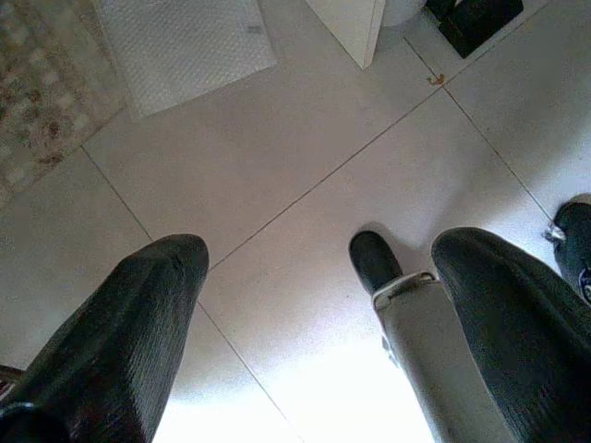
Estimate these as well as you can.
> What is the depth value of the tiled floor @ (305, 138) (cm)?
65.6 centimetres from the camera.
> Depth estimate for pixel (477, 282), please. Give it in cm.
Its depth is about 8.2 centimetres.
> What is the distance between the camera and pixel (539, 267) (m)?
Roughly 0.074 metres.
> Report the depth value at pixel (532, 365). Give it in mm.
Its depth is about 65 millimetres.
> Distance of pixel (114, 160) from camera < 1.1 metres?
yes
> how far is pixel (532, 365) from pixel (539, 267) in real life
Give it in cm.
Straight line: 2.0 centimetres.
